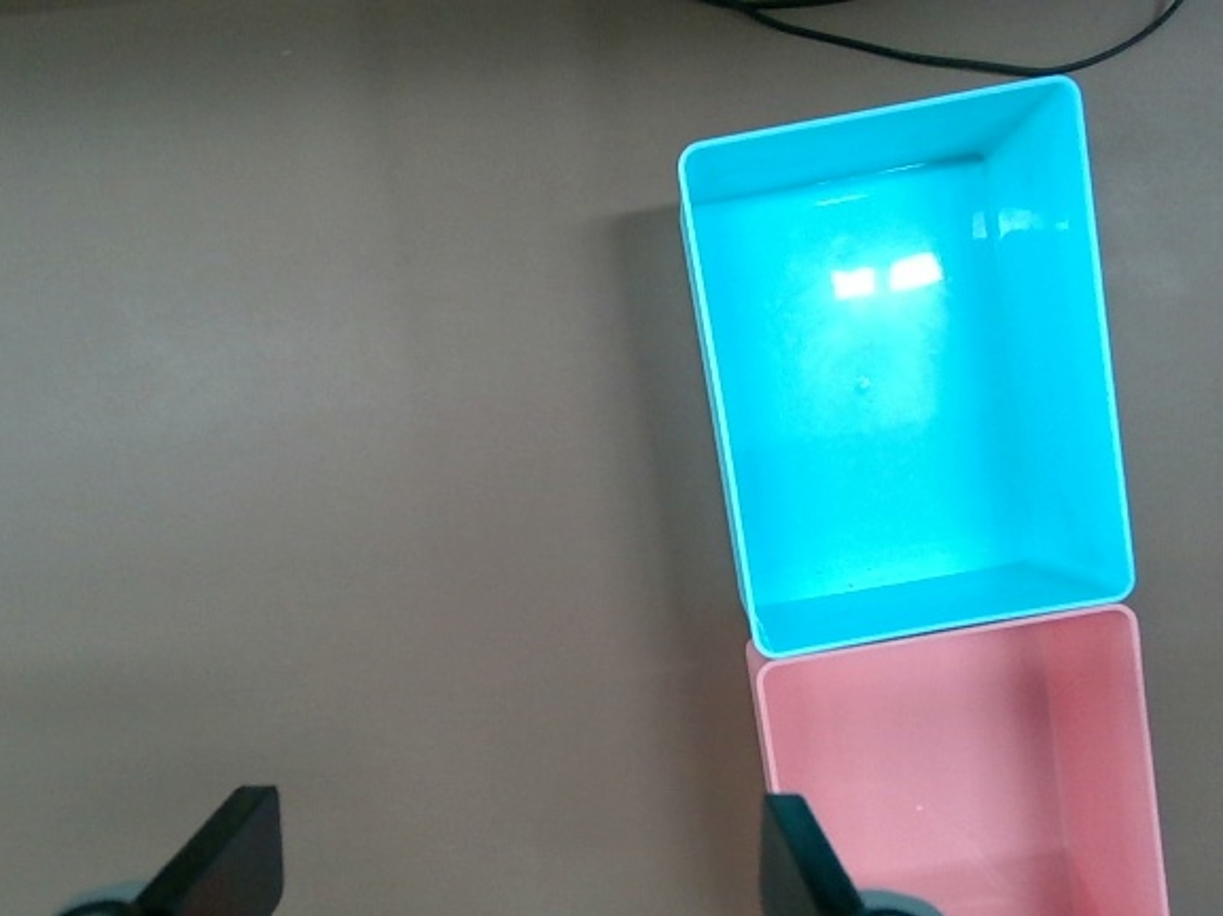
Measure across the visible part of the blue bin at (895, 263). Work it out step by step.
Physical span ≈ 32.8 cm
Edges: (873, 110), (955, 625)
Apparent span = √((955 - 873)² + (625 - 110)²) = 521 px
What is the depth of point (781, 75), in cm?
58.3
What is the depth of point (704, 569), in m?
0.613
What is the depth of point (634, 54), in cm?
58.4
